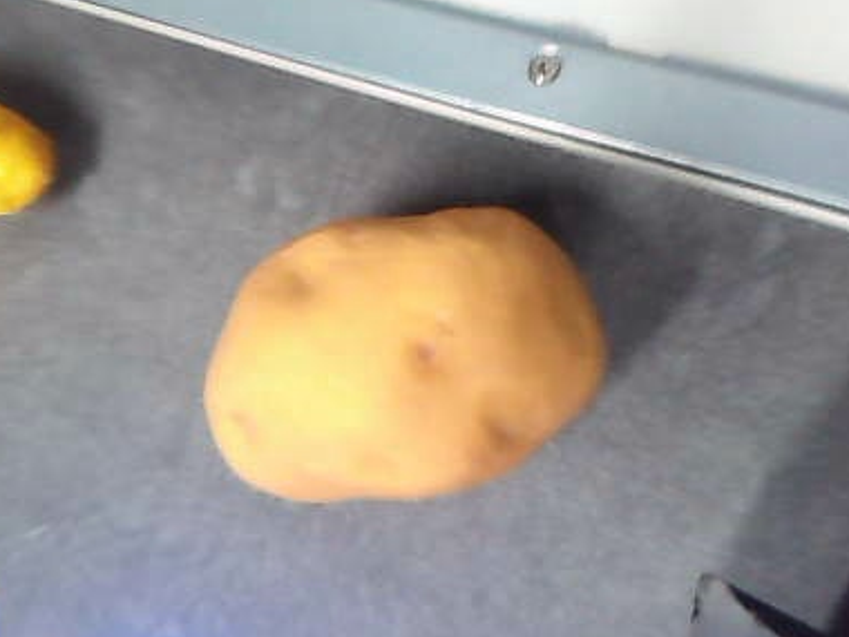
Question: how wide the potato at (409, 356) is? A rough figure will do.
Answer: The potato at (409, 356): about 6 cm.

